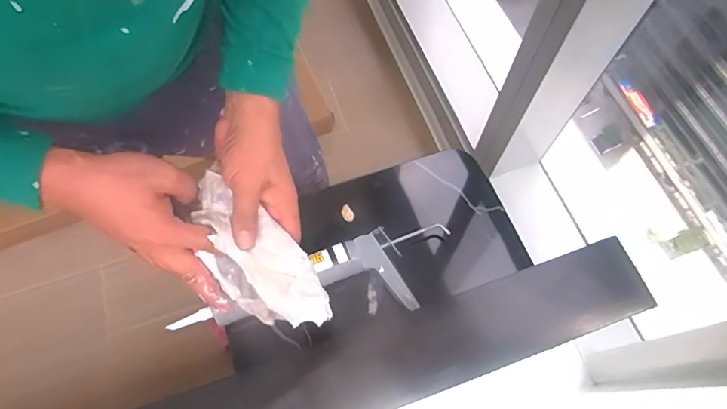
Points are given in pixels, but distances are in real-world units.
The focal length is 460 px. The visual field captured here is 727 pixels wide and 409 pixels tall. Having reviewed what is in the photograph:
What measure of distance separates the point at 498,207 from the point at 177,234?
562 millimetres

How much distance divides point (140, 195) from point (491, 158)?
0.874 meters

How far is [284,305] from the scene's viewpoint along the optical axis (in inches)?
17.27

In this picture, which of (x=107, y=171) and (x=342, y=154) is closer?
(x=107, y=171)

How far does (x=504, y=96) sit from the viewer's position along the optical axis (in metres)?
1.007

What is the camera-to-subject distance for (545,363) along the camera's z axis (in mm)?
1065

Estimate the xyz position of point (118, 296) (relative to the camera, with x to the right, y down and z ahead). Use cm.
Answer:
(-69.6, 26.1, 130.3)

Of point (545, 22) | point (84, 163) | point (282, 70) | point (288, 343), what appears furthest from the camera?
point (545, 22)

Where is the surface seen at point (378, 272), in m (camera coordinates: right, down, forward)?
(0.024, 0.107, 0.723)

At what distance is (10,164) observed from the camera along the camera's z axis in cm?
35.7

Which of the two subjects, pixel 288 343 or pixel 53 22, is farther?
pixel 288 343

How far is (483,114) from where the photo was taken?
1271mm

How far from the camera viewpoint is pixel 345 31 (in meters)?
1.642

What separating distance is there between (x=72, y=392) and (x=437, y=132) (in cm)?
137.5

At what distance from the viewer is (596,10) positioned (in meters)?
0.948

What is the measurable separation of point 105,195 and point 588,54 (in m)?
1.005

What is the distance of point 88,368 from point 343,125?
3.656 ft

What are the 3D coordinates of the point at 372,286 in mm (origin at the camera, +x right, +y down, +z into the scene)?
(14, 128, 714)

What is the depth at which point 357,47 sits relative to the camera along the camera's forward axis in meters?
1.652

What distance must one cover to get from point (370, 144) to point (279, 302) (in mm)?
1118

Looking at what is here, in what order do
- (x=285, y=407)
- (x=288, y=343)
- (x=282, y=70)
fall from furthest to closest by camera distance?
(x=288, y=343)
(x=285, y=407)
(x=282, y=70)

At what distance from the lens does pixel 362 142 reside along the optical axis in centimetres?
151.9

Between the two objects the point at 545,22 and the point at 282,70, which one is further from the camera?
the point at 545,22
